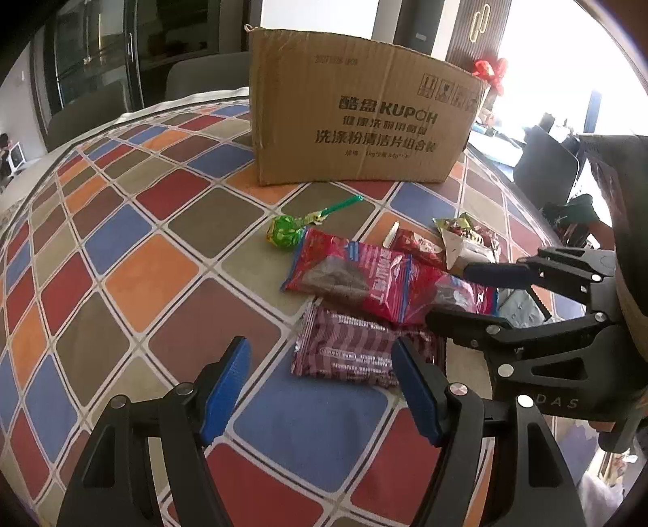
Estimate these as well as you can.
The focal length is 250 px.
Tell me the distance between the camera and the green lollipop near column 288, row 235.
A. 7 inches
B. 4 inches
A.

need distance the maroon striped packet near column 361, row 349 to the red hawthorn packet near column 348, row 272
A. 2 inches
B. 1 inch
A.

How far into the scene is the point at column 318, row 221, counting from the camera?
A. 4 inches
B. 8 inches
B.

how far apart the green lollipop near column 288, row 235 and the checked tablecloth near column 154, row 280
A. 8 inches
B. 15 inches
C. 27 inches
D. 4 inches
D.

